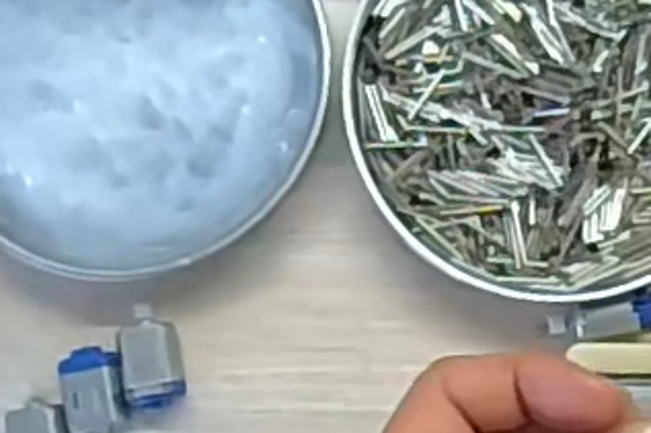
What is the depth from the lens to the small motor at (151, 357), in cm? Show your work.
Edges: (142, 312), (156, 412)
True size parallel to the image plane ~ 3.3 cm
Apparent size = sqrt((156 - 142)**2 + (412 - 312)**2) = 101 px
Focal length ~ 1140 px
Distance from the camera = focal length * true size / apparent size = 1140 * 3.3 / 101 = 37.2 cm
